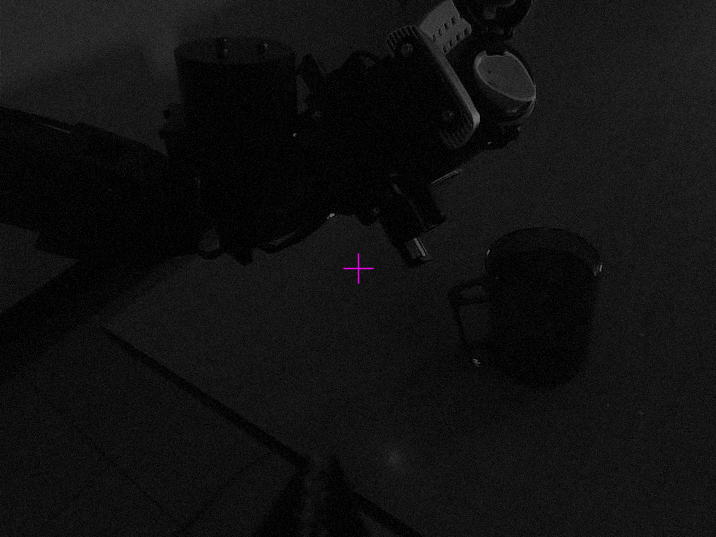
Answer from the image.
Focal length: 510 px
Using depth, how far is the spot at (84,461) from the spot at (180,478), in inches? About 12.2 inches
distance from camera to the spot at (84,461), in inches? About 54.4 inches
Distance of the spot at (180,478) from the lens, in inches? About 50.8 inches
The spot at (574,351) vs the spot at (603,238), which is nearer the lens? The spot at (574,351)
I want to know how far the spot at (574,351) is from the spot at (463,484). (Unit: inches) About 4.9 inches
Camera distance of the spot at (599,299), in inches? About 17.8 inches
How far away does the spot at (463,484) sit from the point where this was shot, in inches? About 13.8 inches
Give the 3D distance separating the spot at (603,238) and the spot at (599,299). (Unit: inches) About 3.4 inches
